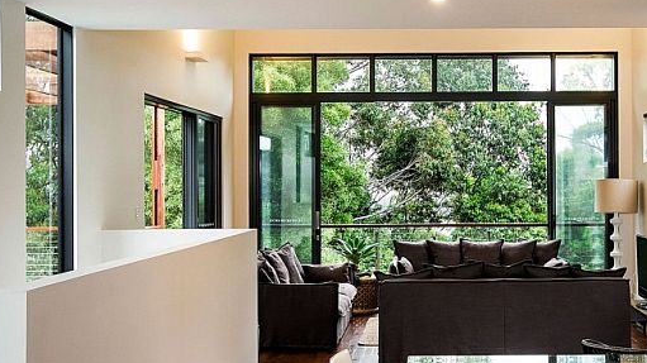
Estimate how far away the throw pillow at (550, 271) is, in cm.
594.9
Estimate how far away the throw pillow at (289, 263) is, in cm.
772.7
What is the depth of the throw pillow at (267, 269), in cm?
685.9
